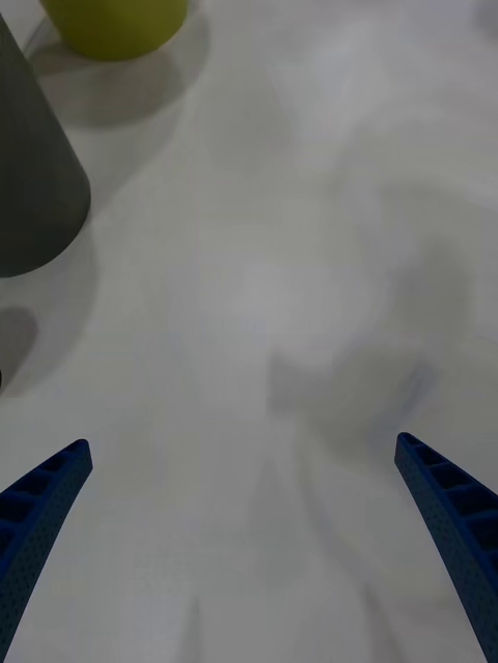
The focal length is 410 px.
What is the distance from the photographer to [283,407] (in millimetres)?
322

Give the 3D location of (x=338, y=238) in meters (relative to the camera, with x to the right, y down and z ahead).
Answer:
(0.081, -0.085, 0.363)

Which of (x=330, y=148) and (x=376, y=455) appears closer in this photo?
(x=376, y=455)

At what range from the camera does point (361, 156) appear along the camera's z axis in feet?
1.268

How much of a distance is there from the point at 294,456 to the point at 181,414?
0.095 metres

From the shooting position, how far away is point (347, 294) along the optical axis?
0.345m

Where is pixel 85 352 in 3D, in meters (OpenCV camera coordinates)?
(-0.141, 0.016, 0.354)

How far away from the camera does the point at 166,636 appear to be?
0.282m

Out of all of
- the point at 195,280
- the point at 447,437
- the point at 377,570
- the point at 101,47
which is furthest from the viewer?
the point at 101,47

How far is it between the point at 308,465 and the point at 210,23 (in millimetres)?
490

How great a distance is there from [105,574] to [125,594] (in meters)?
0.020

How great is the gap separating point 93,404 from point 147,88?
1.128ft

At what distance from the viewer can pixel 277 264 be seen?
1.184 feet

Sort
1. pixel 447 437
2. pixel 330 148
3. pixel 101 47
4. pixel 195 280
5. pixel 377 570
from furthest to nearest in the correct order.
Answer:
pixel 101 47 > pixel 330 148 > pixel 195 280 > pixel 447 437 > pixel 377 570

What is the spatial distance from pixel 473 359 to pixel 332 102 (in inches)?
11.31

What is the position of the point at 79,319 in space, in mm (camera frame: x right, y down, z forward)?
(-151, -13, 365)

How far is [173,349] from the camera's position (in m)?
0.347

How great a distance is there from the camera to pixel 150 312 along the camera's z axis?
359 millimetres

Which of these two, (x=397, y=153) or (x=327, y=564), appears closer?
(x=327, y=564)

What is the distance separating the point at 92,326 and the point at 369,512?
0.272 meters

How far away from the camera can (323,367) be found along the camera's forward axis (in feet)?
1.078

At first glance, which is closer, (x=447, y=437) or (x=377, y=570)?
(x=377, y=570)

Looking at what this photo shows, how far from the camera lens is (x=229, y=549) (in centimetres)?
29.5
